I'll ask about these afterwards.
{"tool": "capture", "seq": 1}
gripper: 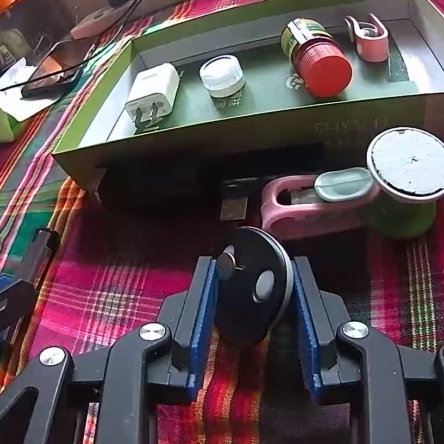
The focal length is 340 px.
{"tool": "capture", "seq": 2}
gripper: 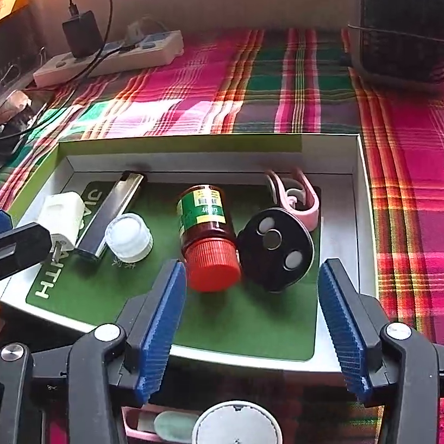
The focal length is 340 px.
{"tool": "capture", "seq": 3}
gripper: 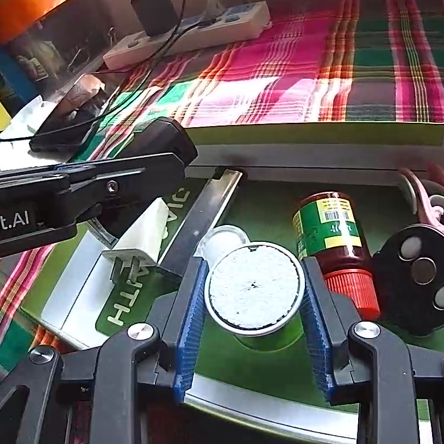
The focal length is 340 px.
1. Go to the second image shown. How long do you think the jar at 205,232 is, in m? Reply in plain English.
Estimated 0.062 meters.
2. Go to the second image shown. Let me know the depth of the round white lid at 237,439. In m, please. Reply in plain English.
Its depth is about 0.099 meters.
